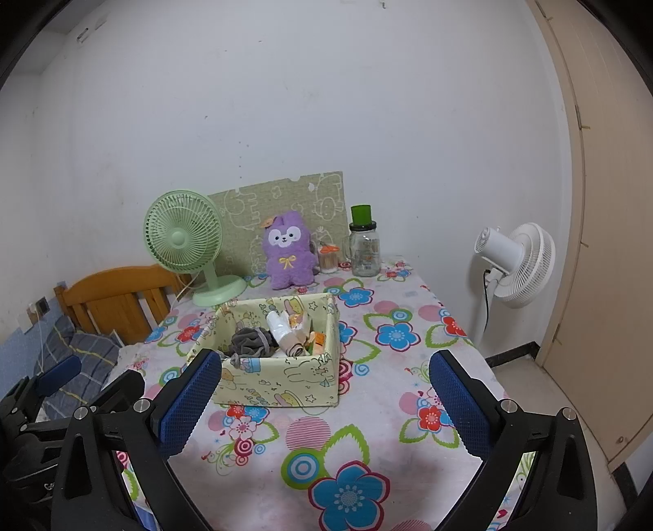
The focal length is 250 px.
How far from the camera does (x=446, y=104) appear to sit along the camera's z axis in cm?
59.2

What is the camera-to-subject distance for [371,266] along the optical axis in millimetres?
656

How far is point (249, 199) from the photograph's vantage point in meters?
0.708

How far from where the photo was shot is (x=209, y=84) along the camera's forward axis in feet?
1.768

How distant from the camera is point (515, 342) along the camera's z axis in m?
1.018

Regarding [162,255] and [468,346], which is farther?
[162,255]

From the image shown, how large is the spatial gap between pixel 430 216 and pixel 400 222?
10.8cm

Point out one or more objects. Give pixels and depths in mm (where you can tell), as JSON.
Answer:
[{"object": "green-capped glass bottle", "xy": [363, 245]}, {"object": "purple plush toy", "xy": [289, 250], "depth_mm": 656}, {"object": "pale yellow cartoon-print fabric box", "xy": [281, 384], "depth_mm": 288}, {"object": "green desk fan", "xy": [187, 245], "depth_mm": 529}, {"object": "white floor fan", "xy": [514, 265], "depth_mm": 606}, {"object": "white roll", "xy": [279, 324], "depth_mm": 357}]

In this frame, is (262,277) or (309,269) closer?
(309,269)

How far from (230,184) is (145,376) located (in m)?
0.575

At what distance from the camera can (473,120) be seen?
607 mm

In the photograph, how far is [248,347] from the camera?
12.55 inches

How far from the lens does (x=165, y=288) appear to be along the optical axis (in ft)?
2.624

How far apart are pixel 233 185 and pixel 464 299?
3.010ft

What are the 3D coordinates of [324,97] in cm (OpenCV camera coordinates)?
(0.0, -53.1, 59.0)

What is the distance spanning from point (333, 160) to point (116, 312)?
3.465 feet

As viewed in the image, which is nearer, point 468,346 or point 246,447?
point 246,447

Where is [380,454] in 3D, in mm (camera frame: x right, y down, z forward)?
(65, 200, 232)
